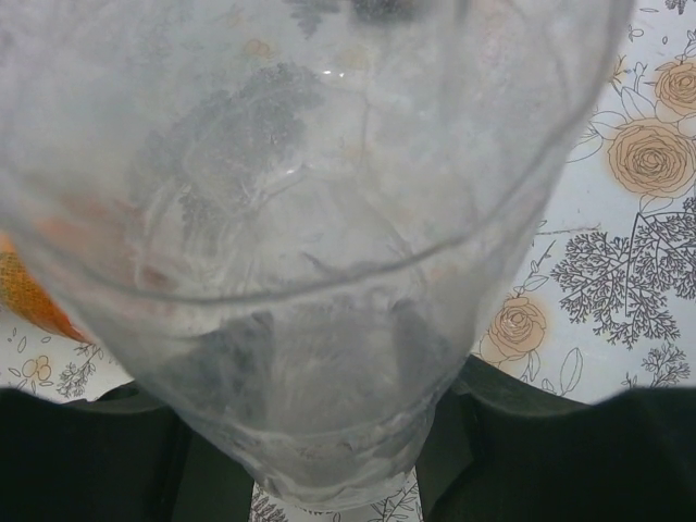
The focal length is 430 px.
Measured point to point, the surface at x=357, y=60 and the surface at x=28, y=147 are 21cm apart.
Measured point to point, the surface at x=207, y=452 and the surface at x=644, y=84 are 26cm apart.
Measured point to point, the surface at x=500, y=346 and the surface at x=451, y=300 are 3cm apart.
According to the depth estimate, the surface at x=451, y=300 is 22cm from the camera.
